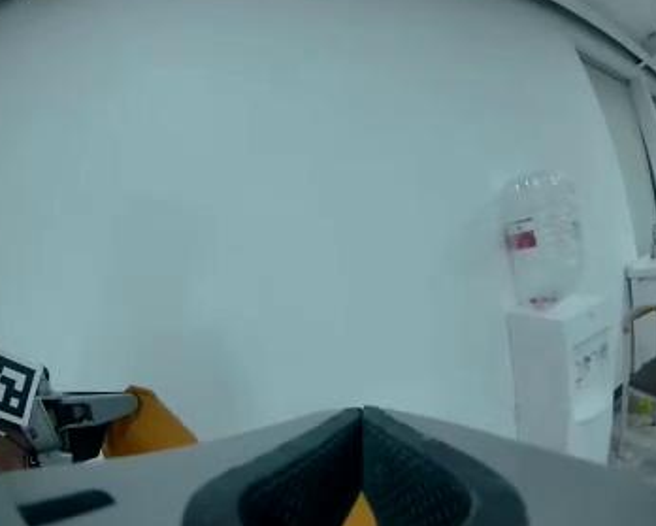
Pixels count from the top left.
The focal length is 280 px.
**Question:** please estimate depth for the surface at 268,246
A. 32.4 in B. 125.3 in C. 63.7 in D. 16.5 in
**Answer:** A

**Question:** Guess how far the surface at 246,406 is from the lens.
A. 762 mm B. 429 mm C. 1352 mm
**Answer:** A

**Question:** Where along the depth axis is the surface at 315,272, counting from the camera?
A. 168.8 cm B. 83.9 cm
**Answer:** B

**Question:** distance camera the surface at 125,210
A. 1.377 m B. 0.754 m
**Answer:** B

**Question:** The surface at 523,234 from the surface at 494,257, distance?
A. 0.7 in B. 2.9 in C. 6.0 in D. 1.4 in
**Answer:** C

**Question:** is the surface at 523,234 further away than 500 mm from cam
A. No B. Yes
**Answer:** B

